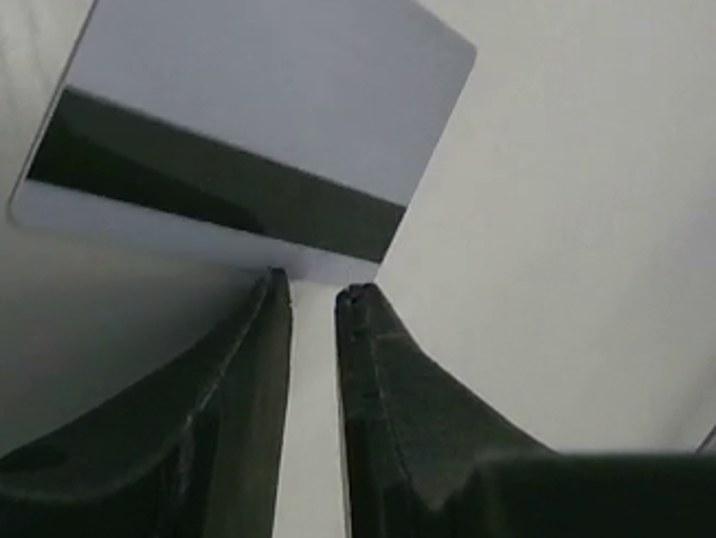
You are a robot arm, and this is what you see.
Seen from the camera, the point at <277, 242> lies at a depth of 5.5 inches.
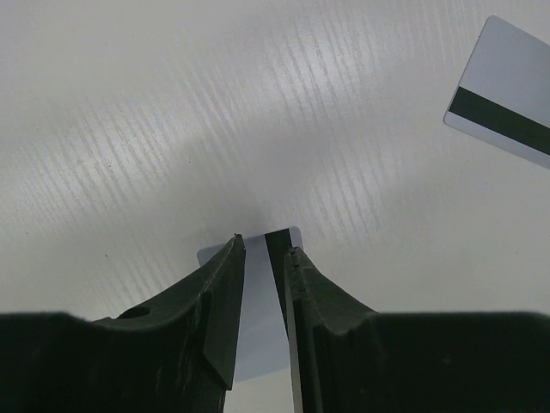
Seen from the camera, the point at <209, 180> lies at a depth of 6.2 inches.
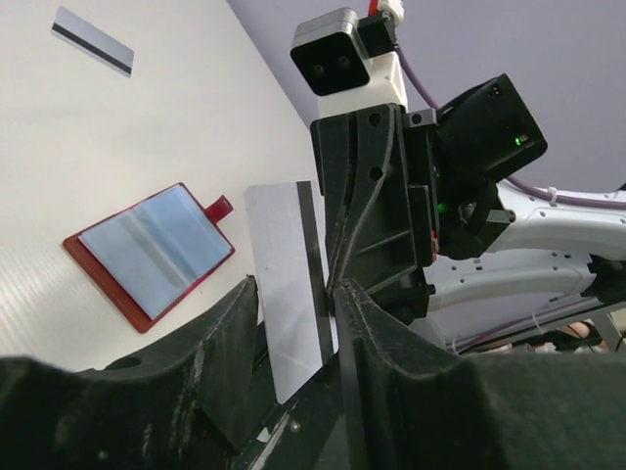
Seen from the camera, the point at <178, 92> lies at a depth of 20.4 inches.
